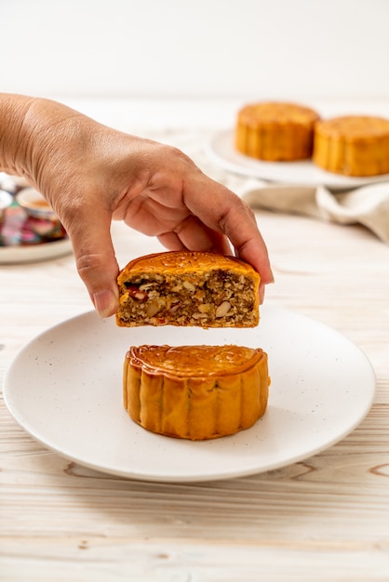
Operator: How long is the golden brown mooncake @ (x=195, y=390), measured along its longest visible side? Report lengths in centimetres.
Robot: around 7.5 cm
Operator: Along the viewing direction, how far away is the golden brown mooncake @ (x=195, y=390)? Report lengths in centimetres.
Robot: Roughly 67.5 cm from the viewpoint.
